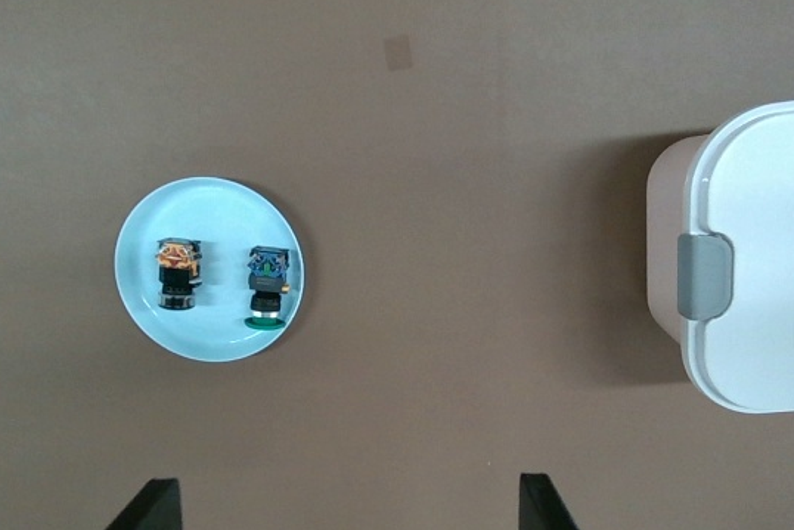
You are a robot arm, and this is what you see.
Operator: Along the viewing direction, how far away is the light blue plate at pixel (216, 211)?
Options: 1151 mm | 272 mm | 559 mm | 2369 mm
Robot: 559 mm
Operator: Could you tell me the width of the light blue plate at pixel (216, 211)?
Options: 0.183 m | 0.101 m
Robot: 0.183 m
